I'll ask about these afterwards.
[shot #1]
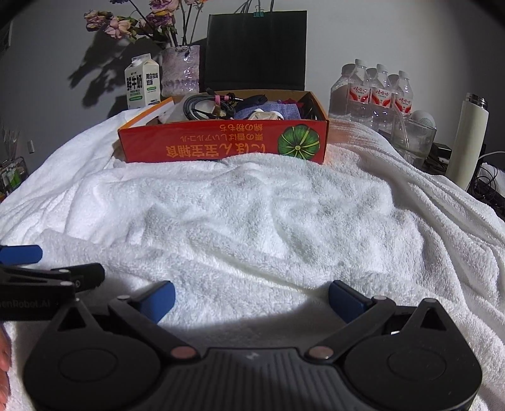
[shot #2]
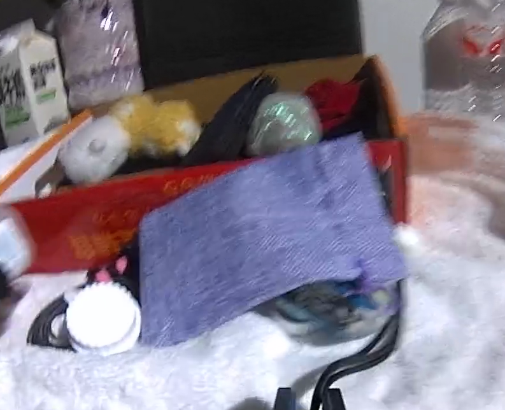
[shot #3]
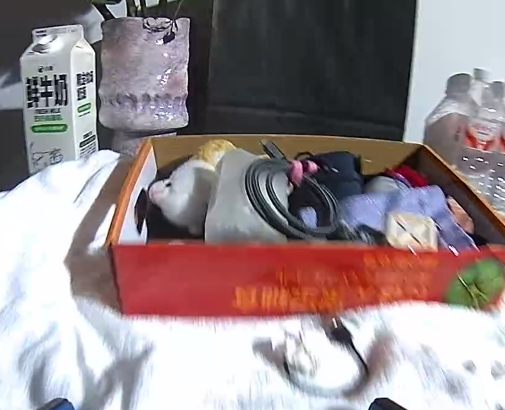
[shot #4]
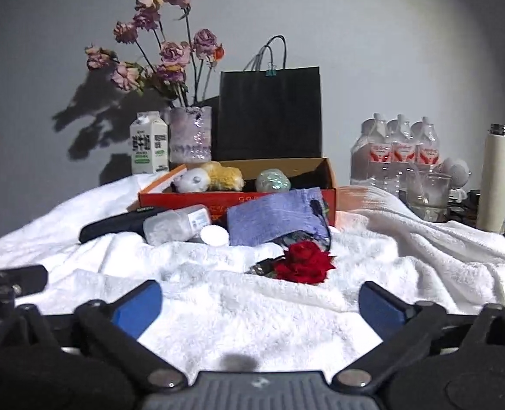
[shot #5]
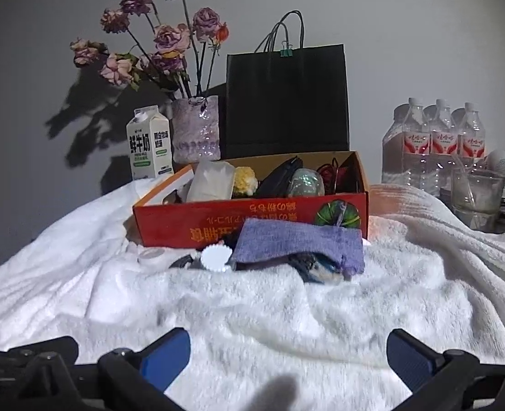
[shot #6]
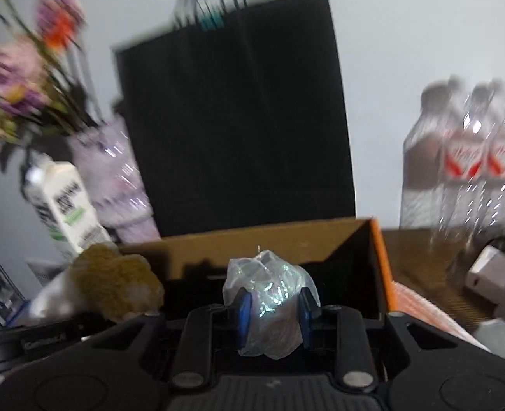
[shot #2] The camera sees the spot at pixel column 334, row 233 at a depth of 235mm.
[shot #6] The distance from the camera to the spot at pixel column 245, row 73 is 264mm.
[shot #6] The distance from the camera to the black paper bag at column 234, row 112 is 289mm.
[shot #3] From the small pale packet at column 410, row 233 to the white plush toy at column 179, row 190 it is 206mm.
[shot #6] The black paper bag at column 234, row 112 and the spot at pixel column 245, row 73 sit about 43mm from each other.
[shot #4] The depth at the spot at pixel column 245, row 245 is 418mm.
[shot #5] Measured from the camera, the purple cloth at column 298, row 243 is 352mm away.
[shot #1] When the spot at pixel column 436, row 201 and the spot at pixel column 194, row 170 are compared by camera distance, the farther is the spot at pixel column 194, row 170.
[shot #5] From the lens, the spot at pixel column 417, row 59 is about 648mm away.
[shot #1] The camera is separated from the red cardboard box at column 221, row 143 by 324mm.
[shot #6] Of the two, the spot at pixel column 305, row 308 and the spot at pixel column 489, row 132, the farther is the spot at pixel column 489, row 132.
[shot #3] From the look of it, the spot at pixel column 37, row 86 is 504mm from the camera.
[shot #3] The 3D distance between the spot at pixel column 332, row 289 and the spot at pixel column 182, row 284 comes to 113mm.
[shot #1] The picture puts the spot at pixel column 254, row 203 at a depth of 218mm.
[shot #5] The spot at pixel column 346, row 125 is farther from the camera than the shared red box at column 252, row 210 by 192mm.
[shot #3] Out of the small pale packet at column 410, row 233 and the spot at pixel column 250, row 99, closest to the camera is the small pale packet at column 410, row 233.
